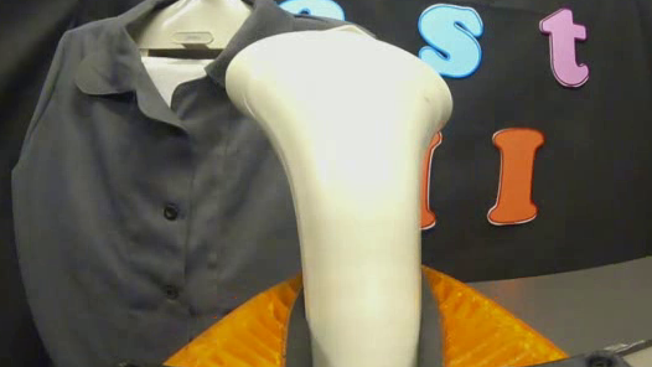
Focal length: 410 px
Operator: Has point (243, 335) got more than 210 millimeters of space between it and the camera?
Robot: No
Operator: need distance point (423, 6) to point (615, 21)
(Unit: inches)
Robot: Somewhere around 31.8 inches.
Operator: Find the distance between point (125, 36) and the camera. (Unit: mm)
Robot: It's about 401 millimeters away.
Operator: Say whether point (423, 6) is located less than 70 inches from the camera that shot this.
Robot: Yes
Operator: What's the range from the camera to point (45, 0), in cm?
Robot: 95.3 centimeters or so.
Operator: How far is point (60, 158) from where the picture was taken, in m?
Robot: Roughly 0.400 meters.
